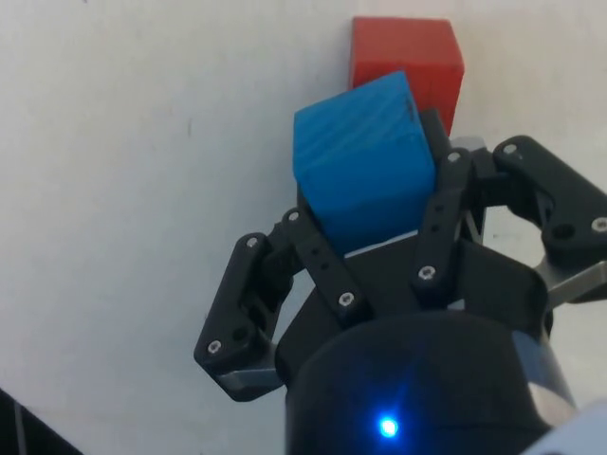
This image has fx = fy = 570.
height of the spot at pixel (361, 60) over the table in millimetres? Its height is 49 mm.
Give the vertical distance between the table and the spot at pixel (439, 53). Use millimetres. It's 39 mm up.
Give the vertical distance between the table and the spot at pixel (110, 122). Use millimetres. Its height is 0 mm.
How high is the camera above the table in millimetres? It's 294 mm up.
